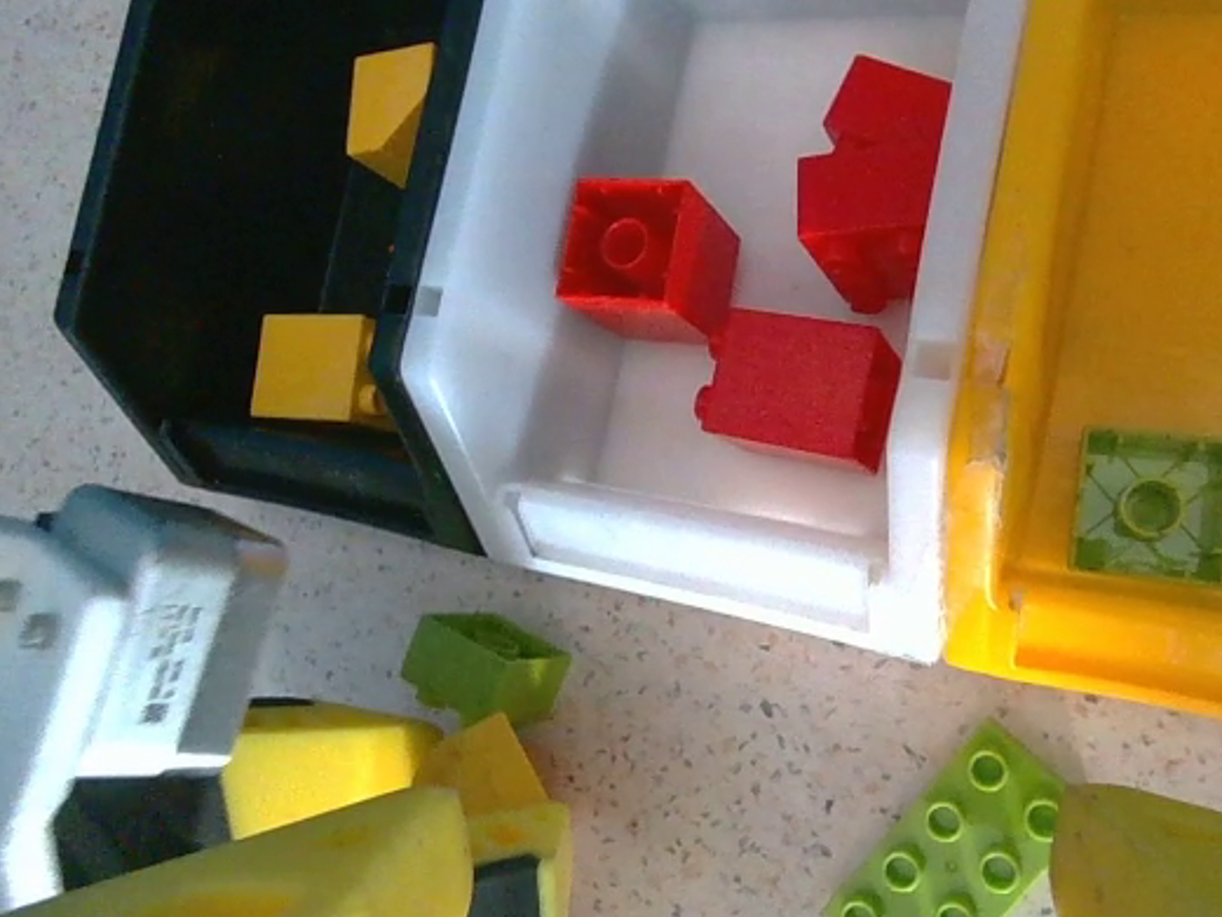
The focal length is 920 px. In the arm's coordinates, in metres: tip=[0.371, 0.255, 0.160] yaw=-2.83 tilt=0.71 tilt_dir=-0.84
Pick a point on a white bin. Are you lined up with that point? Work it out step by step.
White bin: at (695, 559)
Spot straight below the gripper: (951, 726)
Gap right in the image ≈ -0.052 m
Gap up in the image ≈ 0.040 m
Image right, in the arm's axes = (cos(yaw), sin(yaw)) = (cos(-2.83), sin(-2.83)) = (-0.952, -0.307)
Image up, in the arm's axes = (-sin(yaw), cos(yaw)) = (0.307, -0.952)
Move = gap right · image right + gap up · image up = -0.052 · (-0.952, -0.307) + 0.040 · (0.307, -0.952) = (0.062, -0.022) m
New position = tip + move = (0.371, 0.255) + (0.062, -0.022) = (0.433, 0.233) m
Distance to move = √(0.062² + (-0.022)²) = 0.066 m
Lined up (within 0.02 m)? 0.066 ≥ 0.02, so no
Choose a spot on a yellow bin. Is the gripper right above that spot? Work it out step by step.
Yellow bin: at (1007, 505)
Spot straight below the gripper: (951, 726)
Gap right in the image ≈ 0.021 m
Gap up in the image ≈ 0.045 m
Image right, in the arm's axes = (cos(yaw), sin(yaw)) = (cos(-2.83), sin(-2.83)) = (-0.952, -0.307)
Image up, in the arm's axes = (-sin(yaw), cos(yaw)) = (0.307, -0.952)
Move = gap right · image right + gap up · image up = 0.021 · (-0.952, -0.307) + 0.045 · (0.307, -0.952) = (-0.006, -0.049) m
New position = tip + move = (0.371, 0.255) + (-0.006, -0.049) = (0.365, 0.206) m
Distance to move = √((-0.006)² + (-0.049)²) = 0.049 m
Lined up (within 0.02 m)? 0.049 ≥ 0.02, so no
